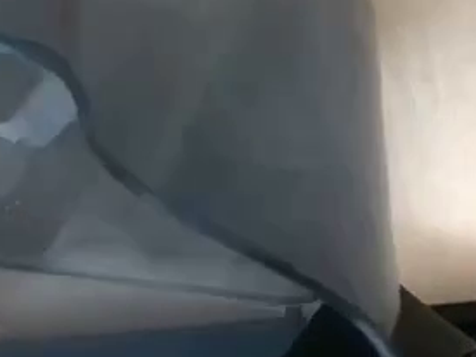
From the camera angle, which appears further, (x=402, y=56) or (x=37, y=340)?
(x=37, y=340)

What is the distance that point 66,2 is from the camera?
12.8 cm

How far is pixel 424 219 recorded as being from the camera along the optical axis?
0.160 meters

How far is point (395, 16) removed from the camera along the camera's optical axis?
0.122 meters

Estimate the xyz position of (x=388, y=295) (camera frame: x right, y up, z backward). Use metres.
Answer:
(0.025, -0.019, -0.090)

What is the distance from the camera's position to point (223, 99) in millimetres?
116

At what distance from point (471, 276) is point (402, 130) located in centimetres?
6.3

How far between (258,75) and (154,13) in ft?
0.087

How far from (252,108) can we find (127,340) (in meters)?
0.147

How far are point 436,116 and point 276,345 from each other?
0.113m

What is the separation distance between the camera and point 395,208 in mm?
160

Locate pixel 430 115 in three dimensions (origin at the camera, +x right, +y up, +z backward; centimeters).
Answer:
(4.8, 1.6, -13.6)

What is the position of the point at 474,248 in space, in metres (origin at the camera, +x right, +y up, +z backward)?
(0.073, -0.021, -0.163)

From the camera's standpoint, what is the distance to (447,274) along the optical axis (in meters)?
0.174

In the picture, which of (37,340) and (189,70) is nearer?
(189,70)

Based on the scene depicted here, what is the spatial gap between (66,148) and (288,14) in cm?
7.9

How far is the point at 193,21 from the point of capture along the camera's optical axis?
0.120 m

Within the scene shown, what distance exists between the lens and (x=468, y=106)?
13.1 centimetres

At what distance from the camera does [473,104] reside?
13.1cm

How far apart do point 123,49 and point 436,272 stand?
11.6 centimetres
